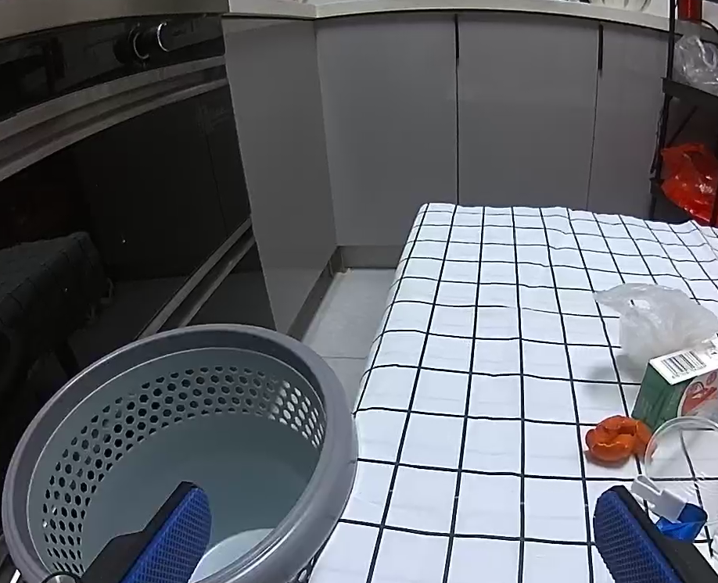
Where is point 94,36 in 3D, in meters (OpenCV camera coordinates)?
(-0.284, -0.279, 0.403)

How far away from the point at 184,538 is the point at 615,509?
3.84 inches

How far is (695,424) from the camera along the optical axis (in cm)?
26.4

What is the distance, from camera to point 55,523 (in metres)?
0.28

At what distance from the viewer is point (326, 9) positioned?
1.04 meters

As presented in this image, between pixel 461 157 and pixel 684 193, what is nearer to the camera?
pixel 684 193

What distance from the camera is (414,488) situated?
10.26 inches

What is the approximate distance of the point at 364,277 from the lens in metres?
1.37

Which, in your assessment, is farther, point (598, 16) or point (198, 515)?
point (598, 16)

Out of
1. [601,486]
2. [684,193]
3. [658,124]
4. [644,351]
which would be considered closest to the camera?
[601,486]

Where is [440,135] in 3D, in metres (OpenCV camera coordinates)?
(0.199, -0.399, 1.163)

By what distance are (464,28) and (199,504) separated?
1.18 meters

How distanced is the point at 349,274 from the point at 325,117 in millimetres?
458

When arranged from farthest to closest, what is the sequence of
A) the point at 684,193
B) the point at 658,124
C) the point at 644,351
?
the point at 658,124, the point at 684,193, the point at 644,351

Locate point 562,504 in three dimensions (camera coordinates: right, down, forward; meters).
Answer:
(0.115, 0.119, 0.235)

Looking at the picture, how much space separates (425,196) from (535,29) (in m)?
0.53

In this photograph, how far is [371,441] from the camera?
29.7cm

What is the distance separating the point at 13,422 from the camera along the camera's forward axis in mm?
349

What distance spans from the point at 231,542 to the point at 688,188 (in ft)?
3.42

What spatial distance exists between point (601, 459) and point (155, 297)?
0.52 m

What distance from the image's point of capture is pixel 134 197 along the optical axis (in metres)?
0.52

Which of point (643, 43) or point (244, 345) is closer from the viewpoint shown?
point (244, 345)

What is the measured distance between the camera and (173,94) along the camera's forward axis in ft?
1.87
